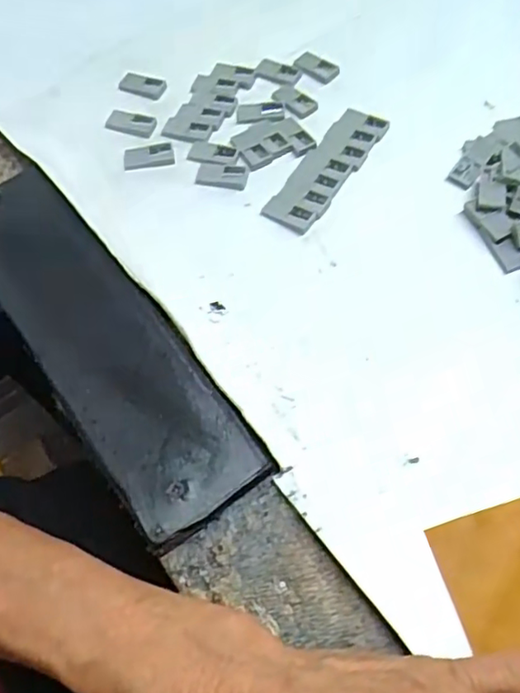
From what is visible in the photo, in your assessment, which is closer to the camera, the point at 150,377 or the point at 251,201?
the point at 150,377

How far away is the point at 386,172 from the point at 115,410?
0.194m

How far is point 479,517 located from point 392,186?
0.178 m

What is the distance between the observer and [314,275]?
0.298m

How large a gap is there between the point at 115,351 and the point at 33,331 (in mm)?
41

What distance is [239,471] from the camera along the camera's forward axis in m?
0.245

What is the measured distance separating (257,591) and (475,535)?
8.9 centimetres

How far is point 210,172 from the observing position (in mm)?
332

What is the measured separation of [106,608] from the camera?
0.208 m

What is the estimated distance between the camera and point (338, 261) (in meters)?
0.301

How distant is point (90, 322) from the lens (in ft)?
0.919

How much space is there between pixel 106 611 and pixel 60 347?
0.396ft

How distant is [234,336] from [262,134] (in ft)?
0.436

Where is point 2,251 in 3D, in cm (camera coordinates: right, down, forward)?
(-13.2, -4.9, 30.5)

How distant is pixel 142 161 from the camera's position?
1.121ft

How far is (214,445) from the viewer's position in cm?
25.0

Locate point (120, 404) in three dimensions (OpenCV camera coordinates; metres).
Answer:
(-0.061, 0.026, 0.260)

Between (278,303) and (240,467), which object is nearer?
(240,467)

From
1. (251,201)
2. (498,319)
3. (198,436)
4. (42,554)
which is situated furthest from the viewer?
(251,201)

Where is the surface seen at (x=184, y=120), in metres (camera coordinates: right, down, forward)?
(-0.044, -0.133, 0.349)

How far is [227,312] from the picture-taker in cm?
29.1

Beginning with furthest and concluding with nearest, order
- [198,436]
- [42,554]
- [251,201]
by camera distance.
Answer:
[251,201]
[198,436]
[42,554]

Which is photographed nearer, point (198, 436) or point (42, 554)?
point (42, 554)
